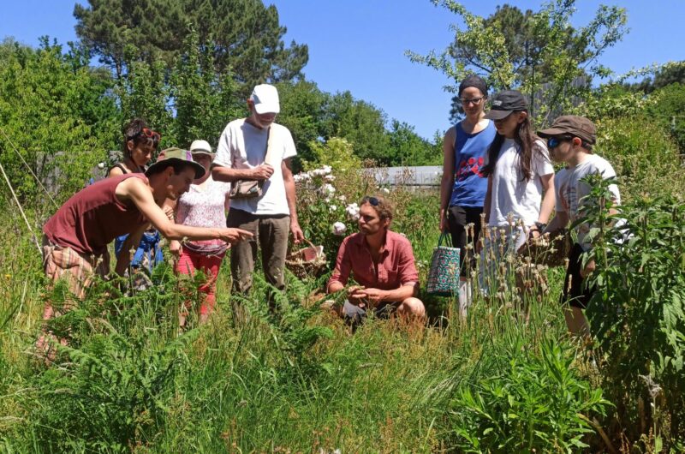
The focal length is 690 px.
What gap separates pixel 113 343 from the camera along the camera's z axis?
2799 millimetres

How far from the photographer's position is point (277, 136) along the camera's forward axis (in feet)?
16.0

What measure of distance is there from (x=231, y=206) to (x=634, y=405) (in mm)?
2932

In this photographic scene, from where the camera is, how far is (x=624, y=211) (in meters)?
2.72

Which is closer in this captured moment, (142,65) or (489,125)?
(489,125)

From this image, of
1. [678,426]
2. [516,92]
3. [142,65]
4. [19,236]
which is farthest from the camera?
[142,65]

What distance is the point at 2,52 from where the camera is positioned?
43.1 m

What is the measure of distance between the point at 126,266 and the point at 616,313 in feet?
9.12

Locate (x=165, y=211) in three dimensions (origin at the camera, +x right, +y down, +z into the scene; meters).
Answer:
(-1.30, -0.12, 5.06)

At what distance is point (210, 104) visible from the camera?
497 inches

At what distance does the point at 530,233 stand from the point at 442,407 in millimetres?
1477

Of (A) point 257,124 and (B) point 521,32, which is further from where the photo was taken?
(B) point 521,32

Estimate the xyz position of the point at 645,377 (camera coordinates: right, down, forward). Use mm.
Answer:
(1065, 529, 2426)

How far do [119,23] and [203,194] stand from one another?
119 ft

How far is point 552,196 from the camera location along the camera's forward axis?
434 cm

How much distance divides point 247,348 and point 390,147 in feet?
87.7

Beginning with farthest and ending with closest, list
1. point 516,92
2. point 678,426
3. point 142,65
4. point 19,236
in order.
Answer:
1. point 142,65
2. point 19,236
3. point 516,92
4. point 678,426

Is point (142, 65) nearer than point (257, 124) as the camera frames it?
No

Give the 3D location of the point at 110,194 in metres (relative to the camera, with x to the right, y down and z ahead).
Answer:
(-1.22, -0.17, 3.62)

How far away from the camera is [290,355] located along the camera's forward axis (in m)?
3.16

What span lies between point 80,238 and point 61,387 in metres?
1.15

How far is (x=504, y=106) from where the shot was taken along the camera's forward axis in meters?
4.27

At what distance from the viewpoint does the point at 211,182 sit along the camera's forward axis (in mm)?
5281
